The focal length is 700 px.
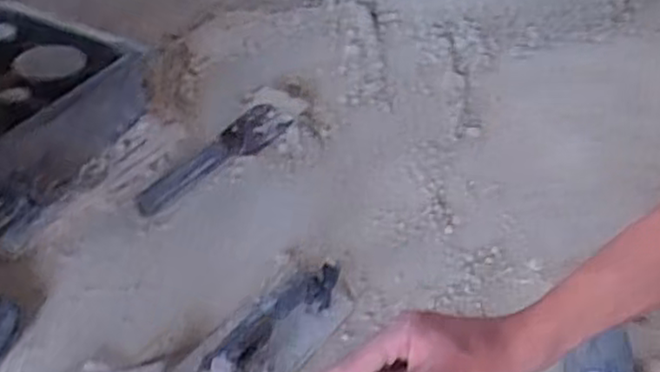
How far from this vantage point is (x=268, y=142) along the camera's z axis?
94.4cm

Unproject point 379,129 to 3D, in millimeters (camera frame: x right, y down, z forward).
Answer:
(72, -78, 969)

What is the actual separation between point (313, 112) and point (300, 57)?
13.2cm

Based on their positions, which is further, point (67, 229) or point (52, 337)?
point (67, 229)

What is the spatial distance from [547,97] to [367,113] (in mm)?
291

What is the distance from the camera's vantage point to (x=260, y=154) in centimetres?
92.8

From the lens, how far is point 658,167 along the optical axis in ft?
3.13

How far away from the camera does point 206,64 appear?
1.06 m

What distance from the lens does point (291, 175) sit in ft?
2.98

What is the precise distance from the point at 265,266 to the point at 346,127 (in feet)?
0.87

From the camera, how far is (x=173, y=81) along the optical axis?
102.0 cm

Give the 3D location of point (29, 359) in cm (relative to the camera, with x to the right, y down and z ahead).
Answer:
(-27.4, 16.1, 71.8)

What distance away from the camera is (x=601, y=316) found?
1.377 ft

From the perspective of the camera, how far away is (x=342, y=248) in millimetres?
812

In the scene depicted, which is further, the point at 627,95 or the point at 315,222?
the point at 627,95

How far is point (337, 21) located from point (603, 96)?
1.481 ft

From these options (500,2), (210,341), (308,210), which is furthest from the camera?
(500,2)

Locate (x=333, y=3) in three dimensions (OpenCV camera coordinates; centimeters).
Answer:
(1.0, -30.9, 118.9)

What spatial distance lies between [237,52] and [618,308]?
789mm

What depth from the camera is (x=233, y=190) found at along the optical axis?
88.0 cm

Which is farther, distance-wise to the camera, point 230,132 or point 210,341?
point 230,132

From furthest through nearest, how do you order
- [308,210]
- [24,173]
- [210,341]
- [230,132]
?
[230,132] > [308,210] > [24,173] > [210,341]

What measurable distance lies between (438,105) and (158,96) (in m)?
0.39
